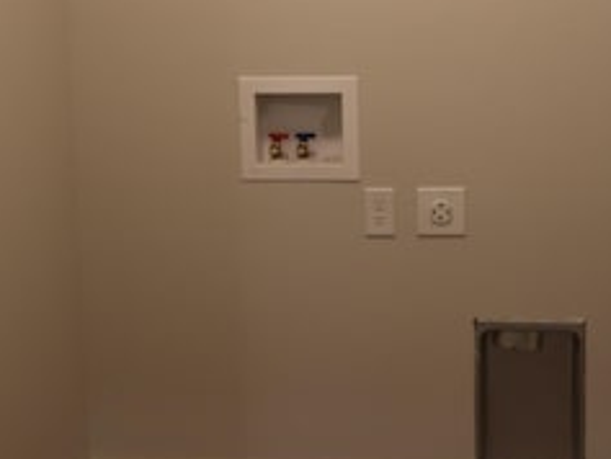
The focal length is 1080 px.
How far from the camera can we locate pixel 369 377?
2.80 m

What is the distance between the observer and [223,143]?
2.73 m

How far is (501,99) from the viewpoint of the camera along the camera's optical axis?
8.52ft

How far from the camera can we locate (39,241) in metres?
2.61

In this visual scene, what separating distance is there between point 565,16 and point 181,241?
44.0 inches

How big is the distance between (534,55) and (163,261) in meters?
1.08

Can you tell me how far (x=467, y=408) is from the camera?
2.78m

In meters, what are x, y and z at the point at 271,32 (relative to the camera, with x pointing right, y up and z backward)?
(-0.08, 0.49, -2.66)

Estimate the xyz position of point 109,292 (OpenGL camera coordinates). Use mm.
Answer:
(-504, -160, -2871)

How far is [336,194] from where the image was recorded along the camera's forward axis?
8.90ft

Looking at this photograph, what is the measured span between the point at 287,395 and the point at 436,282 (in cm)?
50

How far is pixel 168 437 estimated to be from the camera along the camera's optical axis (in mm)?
2932

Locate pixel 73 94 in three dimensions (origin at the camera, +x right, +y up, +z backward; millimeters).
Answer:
(-583, 345, -2772)

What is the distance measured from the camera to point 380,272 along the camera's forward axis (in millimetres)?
2740

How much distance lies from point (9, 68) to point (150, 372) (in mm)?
909

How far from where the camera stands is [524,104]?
259 centimetres

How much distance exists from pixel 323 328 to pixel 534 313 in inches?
21.2

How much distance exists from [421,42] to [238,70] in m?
0.46
